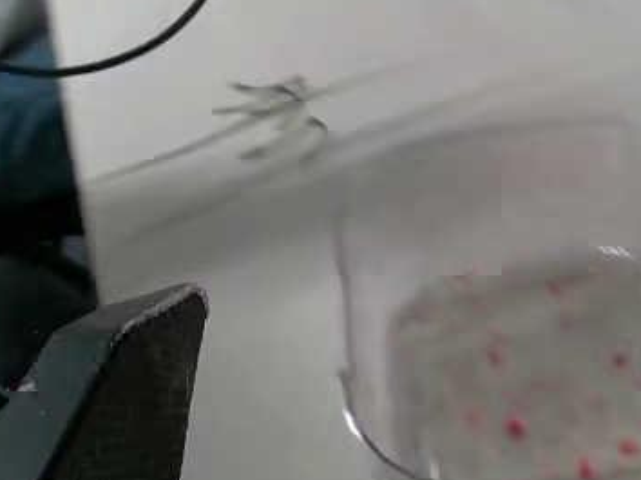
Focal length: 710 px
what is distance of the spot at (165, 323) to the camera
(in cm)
Somewhere near 8.8 centimeters.

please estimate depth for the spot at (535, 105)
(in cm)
41.5 centimeters.

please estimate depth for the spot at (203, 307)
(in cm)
10.5 centimeters or so.

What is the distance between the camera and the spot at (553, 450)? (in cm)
Depth: 26.8 centimeters.

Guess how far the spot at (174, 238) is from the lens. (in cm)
41.0 centimeters, roughly.

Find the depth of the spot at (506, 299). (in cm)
It's 32.3 centimeters away.

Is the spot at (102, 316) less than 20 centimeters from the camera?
yes

